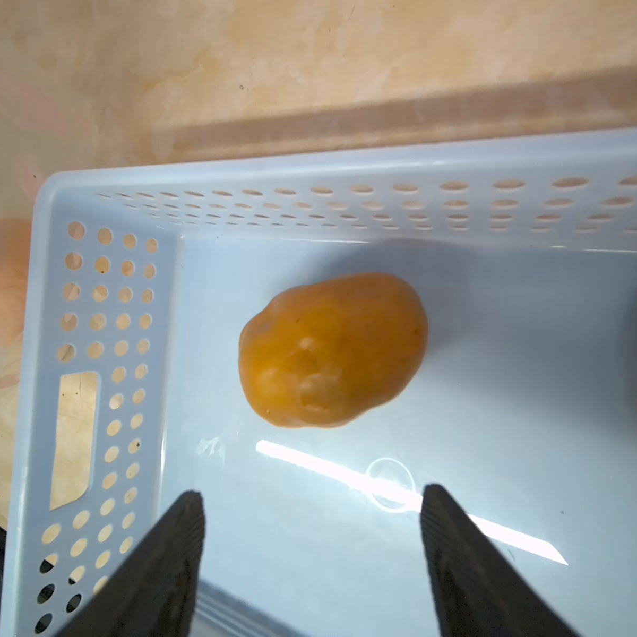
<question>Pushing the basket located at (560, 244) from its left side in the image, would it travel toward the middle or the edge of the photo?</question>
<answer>the edge</answer>
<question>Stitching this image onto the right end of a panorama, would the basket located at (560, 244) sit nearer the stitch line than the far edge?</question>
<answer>no</answer>
